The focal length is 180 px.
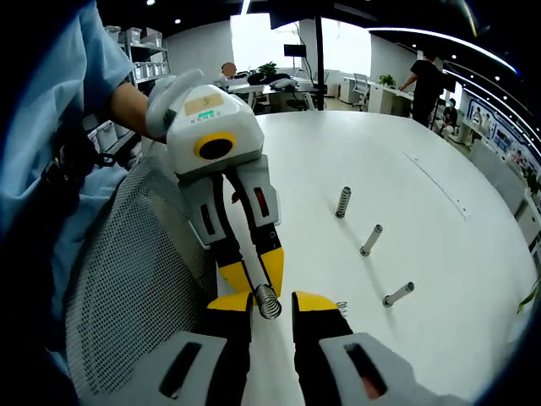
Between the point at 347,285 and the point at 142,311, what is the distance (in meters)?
0.258

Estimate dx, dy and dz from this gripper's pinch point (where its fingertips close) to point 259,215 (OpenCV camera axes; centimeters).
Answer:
(-1.6, -5.7, 2.7)

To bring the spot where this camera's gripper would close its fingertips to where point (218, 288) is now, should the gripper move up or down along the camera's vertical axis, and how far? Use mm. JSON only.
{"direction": "down", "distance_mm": 44}

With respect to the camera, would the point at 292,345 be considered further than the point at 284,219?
No

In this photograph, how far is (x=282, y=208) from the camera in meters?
0.313

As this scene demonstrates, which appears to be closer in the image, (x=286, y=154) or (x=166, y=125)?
(x=166, y=125)

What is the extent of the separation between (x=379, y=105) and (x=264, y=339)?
160.26 inches

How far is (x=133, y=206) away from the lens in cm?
18.3

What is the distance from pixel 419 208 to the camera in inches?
11.39

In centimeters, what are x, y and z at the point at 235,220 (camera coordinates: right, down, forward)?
(-6.5, 1.8, 29.9)

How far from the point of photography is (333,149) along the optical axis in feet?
1.506

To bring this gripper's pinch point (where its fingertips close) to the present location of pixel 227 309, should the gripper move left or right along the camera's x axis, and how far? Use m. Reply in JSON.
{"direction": "left", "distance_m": 0.027}

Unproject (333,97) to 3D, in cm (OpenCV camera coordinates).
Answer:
(163.8, -306.8, 399.9)

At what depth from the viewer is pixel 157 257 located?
0.193 m

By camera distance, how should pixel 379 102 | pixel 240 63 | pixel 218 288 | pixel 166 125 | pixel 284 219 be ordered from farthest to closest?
pixel 240 63 > pixel 379 102 > pixel 284 219 > pixel 218 288 > pixel 166 125

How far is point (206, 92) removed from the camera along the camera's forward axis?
9.5 centimetres

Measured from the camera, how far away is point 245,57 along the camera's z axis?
9.902ft

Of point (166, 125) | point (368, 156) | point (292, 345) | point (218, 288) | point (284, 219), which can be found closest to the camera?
point (166, 125)

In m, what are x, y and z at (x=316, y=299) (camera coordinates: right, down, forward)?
(0.024, 0.051, 0.090)

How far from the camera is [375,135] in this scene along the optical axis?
539 millimetres

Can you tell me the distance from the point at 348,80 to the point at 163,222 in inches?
186.19

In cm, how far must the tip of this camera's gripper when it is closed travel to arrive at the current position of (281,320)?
9.2

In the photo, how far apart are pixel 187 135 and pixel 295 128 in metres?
0.559

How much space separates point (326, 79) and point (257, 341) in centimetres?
503.5

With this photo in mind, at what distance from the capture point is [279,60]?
10.369ft

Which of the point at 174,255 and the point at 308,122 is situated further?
the point at 308,122

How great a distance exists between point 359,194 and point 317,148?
7.83 inches
